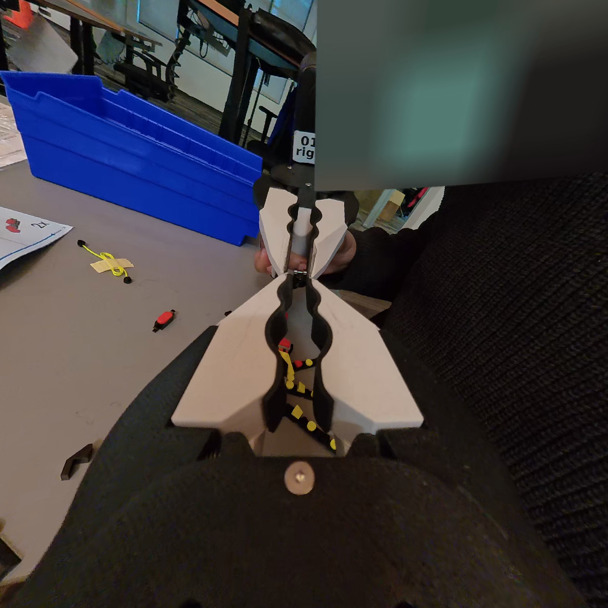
> I'm trying to figure out if point [283, 40] or point [457, 226] is closer to the camera. Which?
Point [457, 226]
> I want to know how far point [163, 205] is from the camera.
358 mm
> For this photo, is point [531, 216] or point [358, 304] closer to the camera?
Point [531, 216]
> Point [55, 38] and point [262, 333]: which is further from the camera?
Point [55, 38]
> Q: distance between point [531, 216] and point [55, 38]?
3398 mm
